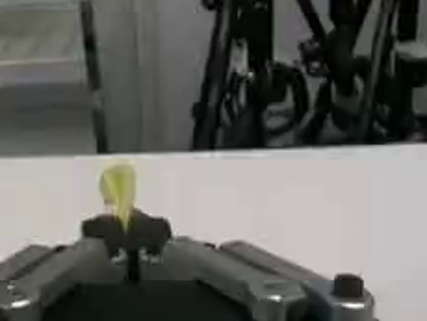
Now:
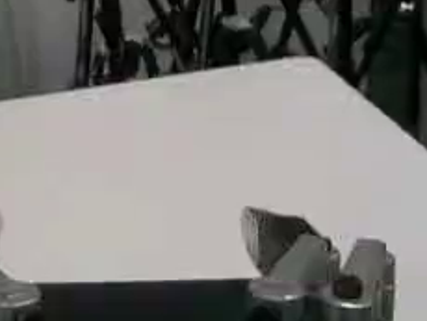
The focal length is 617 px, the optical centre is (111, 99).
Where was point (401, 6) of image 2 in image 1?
out of view
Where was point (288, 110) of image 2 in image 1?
out of view
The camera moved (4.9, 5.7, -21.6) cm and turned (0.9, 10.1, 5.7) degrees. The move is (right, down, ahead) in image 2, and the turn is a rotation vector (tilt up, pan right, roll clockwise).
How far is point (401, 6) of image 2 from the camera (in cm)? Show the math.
Same point in image 1: out of view, so can't triangulate
Estimated depth ≈ 119.1 cm
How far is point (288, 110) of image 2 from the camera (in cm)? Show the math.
Same point in image 1: out of view, so can't triangulate
Estimated depth ≈ 61.0 cm
